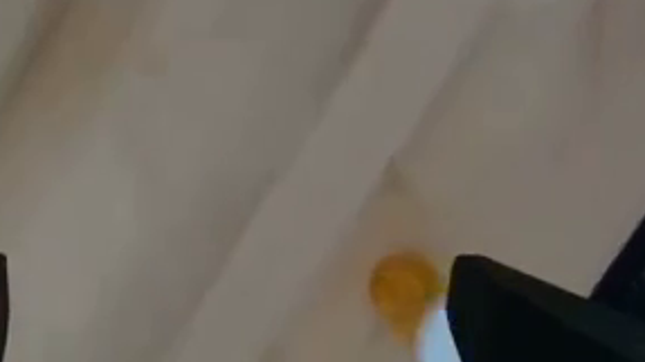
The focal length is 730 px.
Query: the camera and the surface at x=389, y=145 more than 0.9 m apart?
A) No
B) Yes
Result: A
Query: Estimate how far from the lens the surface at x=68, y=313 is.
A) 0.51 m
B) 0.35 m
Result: B
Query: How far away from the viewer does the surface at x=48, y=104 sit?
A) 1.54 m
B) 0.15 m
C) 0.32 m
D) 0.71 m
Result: C
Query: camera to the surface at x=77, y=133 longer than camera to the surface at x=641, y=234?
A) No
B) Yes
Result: A
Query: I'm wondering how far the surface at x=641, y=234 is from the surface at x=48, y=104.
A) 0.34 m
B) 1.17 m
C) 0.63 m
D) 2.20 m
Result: A
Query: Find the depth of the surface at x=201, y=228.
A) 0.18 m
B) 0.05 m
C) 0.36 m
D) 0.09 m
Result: C
